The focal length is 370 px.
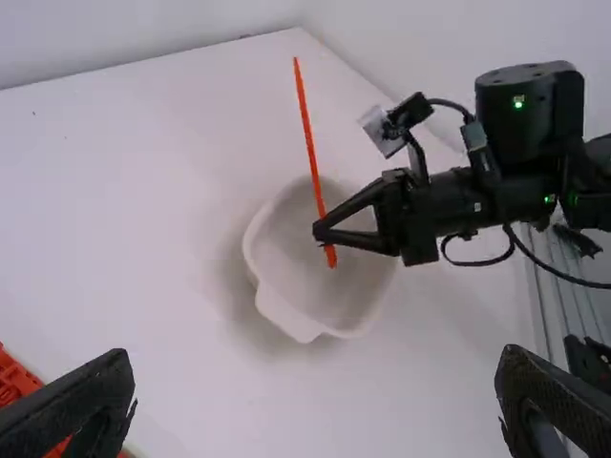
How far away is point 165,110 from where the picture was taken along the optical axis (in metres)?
0.433

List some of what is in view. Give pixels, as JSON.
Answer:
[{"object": "bowl", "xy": [286, 297]}, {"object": "tie", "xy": [307, 133]}]

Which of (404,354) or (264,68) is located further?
(264,68)

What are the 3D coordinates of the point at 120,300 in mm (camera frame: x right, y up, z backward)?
(-143, -50, -274)

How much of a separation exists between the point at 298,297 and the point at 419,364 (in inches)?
5.98

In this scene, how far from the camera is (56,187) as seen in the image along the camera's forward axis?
0.303m

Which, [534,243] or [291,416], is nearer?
[291,416]

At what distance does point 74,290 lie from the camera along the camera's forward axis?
261mm

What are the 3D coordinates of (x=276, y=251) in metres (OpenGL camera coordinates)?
(-0.038, -0.019, -0.381)

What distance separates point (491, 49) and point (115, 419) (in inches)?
35.62

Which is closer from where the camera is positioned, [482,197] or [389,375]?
[482,197]

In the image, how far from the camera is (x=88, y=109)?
1.224 ft

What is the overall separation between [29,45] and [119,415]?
410mm

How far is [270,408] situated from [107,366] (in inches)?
8.88

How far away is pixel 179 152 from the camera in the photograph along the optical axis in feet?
1.320

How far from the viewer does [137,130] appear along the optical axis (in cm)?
39.0

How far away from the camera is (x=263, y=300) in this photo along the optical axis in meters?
0.289

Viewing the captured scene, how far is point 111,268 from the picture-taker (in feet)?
0.933
